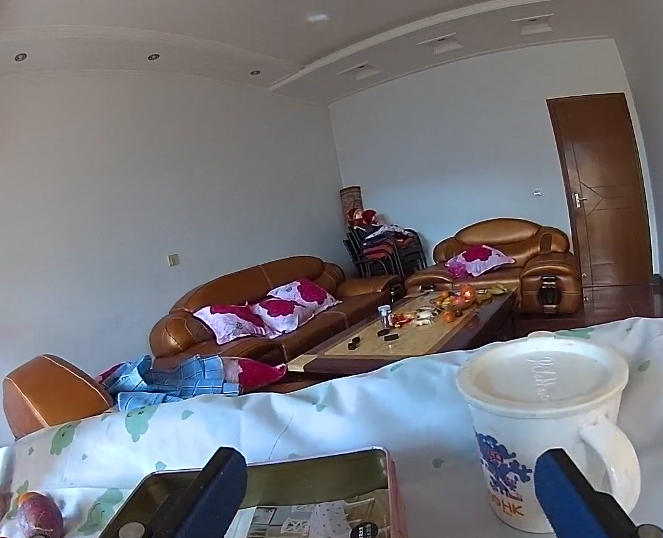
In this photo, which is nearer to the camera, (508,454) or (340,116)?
(508,454)

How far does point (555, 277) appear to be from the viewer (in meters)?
2.725

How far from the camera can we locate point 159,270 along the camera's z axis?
2.794m

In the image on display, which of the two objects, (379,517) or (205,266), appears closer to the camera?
(379,517)

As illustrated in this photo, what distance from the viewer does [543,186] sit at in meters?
3.590

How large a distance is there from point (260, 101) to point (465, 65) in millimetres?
2294

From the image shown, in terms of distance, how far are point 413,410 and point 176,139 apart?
3.373m

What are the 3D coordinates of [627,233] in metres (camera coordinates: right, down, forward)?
(3.044, -0.537, 3.173)

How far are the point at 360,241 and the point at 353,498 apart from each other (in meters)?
4.073

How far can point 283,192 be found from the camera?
13.219 ft

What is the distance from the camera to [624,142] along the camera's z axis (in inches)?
119.71

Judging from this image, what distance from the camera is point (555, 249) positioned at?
3.180 metres

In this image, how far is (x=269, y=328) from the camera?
2588mm

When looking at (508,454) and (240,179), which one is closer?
(508,454)

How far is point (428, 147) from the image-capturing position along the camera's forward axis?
4.213m

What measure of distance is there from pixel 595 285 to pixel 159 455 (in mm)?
4309

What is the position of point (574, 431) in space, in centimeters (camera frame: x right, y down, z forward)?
(11.2, 7.2, 14.0)

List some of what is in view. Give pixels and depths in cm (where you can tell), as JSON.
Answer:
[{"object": "white lidded mug", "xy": [548, 433], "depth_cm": 14.5}, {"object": "purple fruit", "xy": [41, 516]}]
